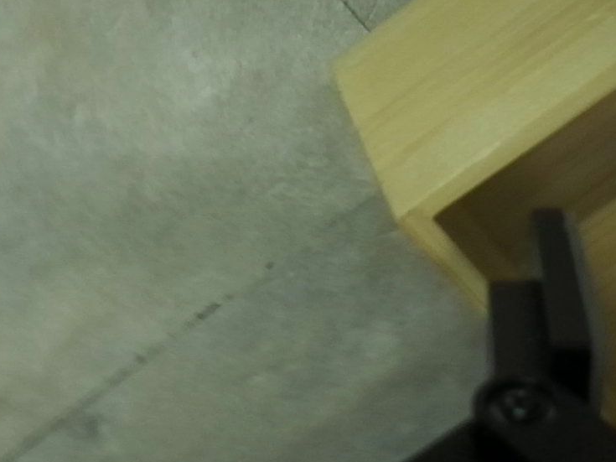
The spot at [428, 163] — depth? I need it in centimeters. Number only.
18.3
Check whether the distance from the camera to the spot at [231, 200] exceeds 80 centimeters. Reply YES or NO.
NO
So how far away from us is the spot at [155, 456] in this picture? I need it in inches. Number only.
17.5
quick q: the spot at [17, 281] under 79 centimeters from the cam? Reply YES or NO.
YES
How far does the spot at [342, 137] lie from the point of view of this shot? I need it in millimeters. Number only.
345
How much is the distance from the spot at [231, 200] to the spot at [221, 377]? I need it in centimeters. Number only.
10.2
